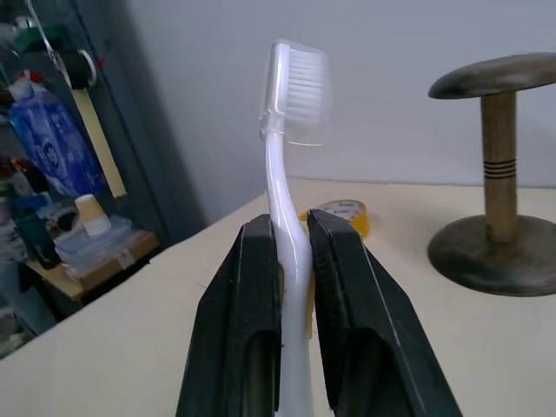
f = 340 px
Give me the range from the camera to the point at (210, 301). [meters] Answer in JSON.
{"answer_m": 0.064}
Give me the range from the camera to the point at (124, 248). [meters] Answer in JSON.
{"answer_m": 0.945}
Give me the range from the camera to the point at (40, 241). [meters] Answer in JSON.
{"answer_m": 1.001}
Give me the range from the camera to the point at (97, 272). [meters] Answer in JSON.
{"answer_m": 0.886}
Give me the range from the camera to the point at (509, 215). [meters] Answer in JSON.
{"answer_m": 0.362}
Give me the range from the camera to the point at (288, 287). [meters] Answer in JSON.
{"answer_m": 0.079}
